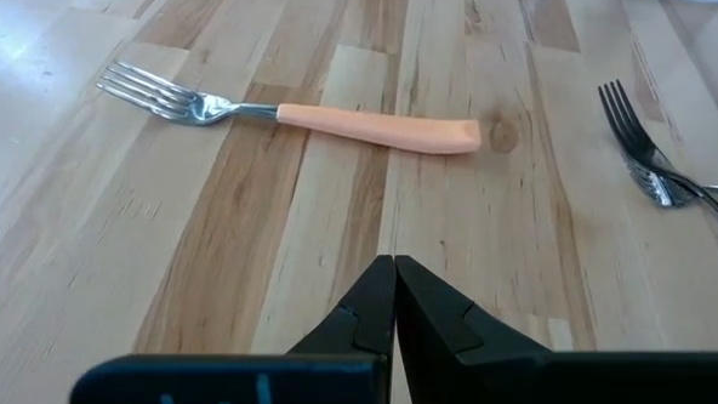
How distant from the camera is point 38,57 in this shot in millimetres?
233

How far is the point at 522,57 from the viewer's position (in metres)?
0.279

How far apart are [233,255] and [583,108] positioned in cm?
23.4

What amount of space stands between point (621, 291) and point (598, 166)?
78mm

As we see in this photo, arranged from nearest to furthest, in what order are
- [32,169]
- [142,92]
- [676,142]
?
[32,169] < [142,92] < [676,142]

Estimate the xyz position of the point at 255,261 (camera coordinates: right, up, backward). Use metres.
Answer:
(-0.046, -0.026, -0.174)

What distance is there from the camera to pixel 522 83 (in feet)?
0.864

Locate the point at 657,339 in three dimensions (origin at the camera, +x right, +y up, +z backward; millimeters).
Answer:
(133, -61, -171)

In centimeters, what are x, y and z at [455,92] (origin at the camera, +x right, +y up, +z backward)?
(6.1, 7.0, -25.1)

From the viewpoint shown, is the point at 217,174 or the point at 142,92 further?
the point at 142,92

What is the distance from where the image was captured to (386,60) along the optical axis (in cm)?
26.3

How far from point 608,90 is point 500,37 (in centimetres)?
8.4

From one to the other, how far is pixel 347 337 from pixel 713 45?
411mm

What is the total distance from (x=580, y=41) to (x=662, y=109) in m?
0.079

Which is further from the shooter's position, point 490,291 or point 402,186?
point 402,186

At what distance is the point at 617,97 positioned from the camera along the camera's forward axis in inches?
10.19

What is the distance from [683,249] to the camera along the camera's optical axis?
200mm

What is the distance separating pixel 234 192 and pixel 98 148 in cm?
7.6

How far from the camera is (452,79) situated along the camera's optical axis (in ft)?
0.846

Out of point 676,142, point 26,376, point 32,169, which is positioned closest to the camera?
point 26,376

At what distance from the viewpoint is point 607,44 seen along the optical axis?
300 millimetres

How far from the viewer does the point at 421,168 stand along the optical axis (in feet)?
0.699
